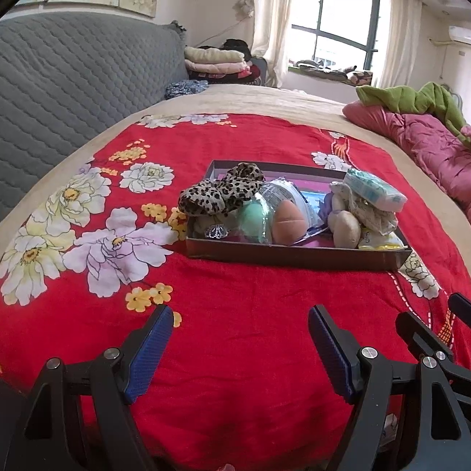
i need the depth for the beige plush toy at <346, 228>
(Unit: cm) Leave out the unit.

24.4

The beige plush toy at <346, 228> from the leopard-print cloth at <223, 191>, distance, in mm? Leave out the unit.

150

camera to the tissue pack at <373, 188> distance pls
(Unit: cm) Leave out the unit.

22.7

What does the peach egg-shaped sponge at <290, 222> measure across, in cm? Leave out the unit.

4.0

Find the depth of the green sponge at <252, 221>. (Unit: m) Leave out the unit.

0.242

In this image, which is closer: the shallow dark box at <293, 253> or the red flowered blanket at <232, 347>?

red flowered blanket

